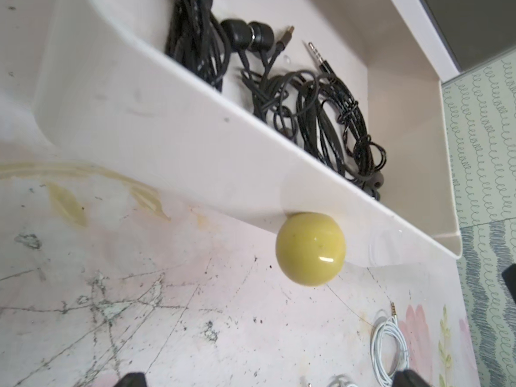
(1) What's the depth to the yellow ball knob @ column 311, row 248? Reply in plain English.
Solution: About 0.113 metres.
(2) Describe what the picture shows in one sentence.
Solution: An open white drawer with a round yellow knob holds black cables, above a scuffed pale surface with faded painted markings and a coiled white cable.
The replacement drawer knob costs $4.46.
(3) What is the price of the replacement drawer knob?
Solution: $4.46
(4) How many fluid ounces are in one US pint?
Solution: 16 fluid ounces
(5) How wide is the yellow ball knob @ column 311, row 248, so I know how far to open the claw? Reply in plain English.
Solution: Just about 0.028 metres.
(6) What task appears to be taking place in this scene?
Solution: A gripper seems to be working around an open drawer, perhaps to open or close it or to handle the cables.
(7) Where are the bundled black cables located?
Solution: The black cables are inside the open white drawer.
